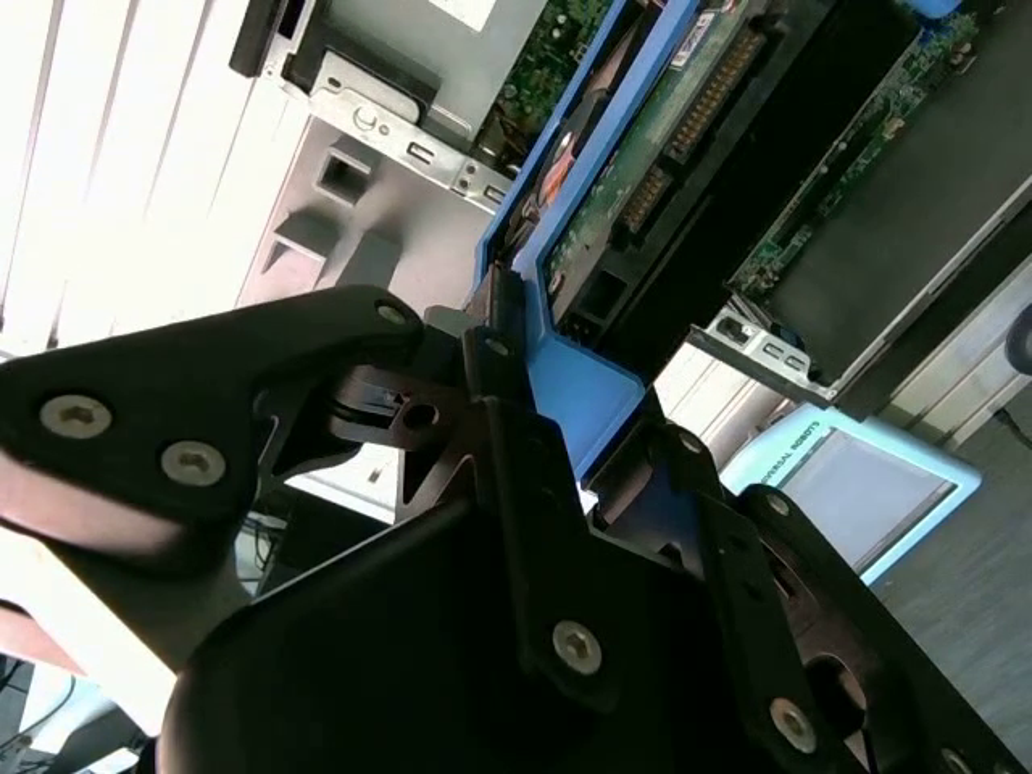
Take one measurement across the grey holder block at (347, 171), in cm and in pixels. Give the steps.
True size ≈ 3.2 cm
Edges: (324, 160), (368, 182)
Apparent size = √((368 − 324)² + (182 − 160)²) = 49 px
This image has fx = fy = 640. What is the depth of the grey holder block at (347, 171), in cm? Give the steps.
Distance from the camera = focal length × true size ÷ apparent size = 640 × 3.2 ÷ 49 = 41.8 cm
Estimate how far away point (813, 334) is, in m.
0.398
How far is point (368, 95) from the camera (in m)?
0.266
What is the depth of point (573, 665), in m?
0.064
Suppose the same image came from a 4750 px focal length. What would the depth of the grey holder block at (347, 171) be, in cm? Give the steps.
Distance from the camera = focal length × true size ÷ apparent size = 4750 × 3.2 ÷ 49 = 310.2 cm
